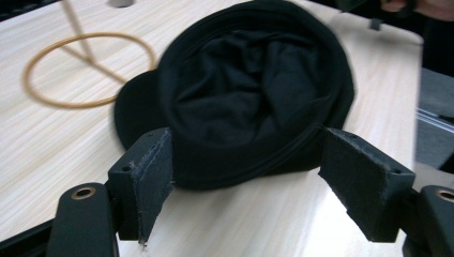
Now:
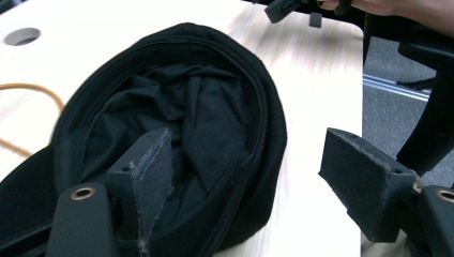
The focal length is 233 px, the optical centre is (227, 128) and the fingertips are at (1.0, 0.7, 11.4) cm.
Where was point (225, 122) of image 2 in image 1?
[300, 77]
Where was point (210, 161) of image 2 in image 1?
[286, 103]
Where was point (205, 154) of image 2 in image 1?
[281, 98]
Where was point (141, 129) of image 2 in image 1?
[224, 75]
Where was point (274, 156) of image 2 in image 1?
[345, 105]
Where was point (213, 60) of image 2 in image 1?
[292, 30]
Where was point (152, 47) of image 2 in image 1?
[243, 12]
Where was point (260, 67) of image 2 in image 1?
[334, 39]
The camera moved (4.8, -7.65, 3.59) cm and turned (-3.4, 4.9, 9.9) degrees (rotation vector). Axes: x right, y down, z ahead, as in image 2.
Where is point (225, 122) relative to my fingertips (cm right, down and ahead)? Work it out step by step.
Match in image 1: (300, 77)
Lens distortion: small
Corrected for the turn = (300, 77) rotated by (3.4, -4.9, -9.9) degrees = (269, 53)
Parallax in y = 53 - 122 = -69 px
Pixels from centre = 53 - 128 = -75 px
Depth = (focal length × move down - pixels from centre × move ahead) / parallax = (233 × (-7.65) - (-75) × 3.59) / (-69) = (-1782.45 - (-269.25)) / (-69) = -1513.2 / (-69) = 21.9 cm
Right of the camera = (x - centre x) × depth / focal length = (225 - 227) × 21.9 / 233 = -0.2 cm
Down from the camera = (y - centre y) × depth / focal length = (122 - 128) × 21.9 / 233 = -0.6 cm
Offset = (right, down, depth) - fingertips = (-0.2, -0.6, 21.9) - (1.0, 0.7, 11.4) = (-1.2, -1.3, 10.5) cm
Between the fingers? no
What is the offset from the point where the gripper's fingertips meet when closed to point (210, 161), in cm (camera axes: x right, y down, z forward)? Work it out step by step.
Match in image 1: (286, 103)
Lens distortion: small
Corrected for the turn = (286, 103) rotated by (3.4, -4.9, -9.9) degrees = (259, 81)
Parallax in y = 81 - 161 = -80 px
Pixels from centre = 81 - 128 = -47 px
Depth = (focal length × move down - pixels from centre × move ahead) / parallax = (233 × (-7.65) - (-47) × 3.59) / (-80) = (-1782.45 - (-168.73)) / (-80) = -1613.72 / (-80) = 20.2 cm
Right of the camera = (x - centre x) × depth / focal length = (210 - 227) × 20.2 / 233 = -1.5 cm
Down from the camera = (y - centre y) × depth / focal length = (161 - 128) × 20.2 / 233 = 2.9 cm
Offset = (right, down, depth) - fingertips = (-1.5, 2.9, 20.2) - (1.0, 0.7, 11.4) = (-2.5, 2.2, 8.8) cm
Between the fingers? no
